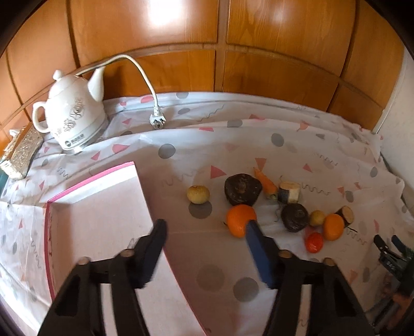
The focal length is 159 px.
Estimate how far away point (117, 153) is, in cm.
24.3
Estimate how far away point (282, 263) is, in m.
0.07
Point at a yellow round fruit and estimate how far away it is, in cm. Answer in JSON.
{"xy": [198, 195], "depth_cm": 19.8}
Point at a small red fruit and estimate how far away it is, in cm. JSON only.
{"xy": [313, 242], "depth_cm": 16.1}
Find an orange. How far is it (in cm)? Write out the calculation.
Position in the image: (239, 220)
Edges: (230, 232), (249, 206)
Size in the image = √((249 − 230)² + (232 − 206)²) = 32 px
True size ≈ 3.6 cm
Depth = focal length × true size / size in the image = 159 × 3.6 / 32 = 17.9 cm
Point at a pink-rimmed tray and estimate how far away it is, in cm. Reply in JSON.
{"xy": [103, 207], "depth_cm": 19.7}
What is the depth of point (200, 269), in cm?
15.9
